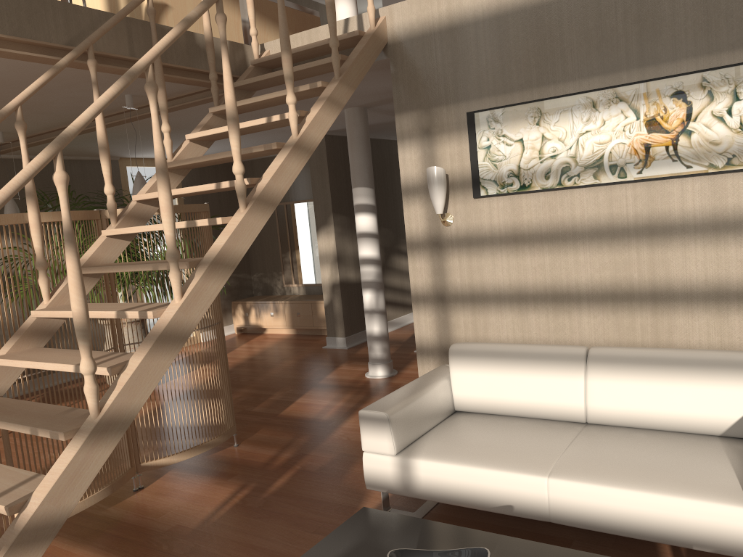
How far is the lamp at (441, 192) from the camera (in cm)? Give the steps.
Opposite edges: (436, 166), (444, 226)
True size ≈ 35.6 cm
Apparent size = √((444 - 436)² + (226 - 166)²) = 61 px
Focal length ≈ 640 px
Distance = focal length × true size / apparent size = 640 × 35.6 / 61 = 373.5 cm
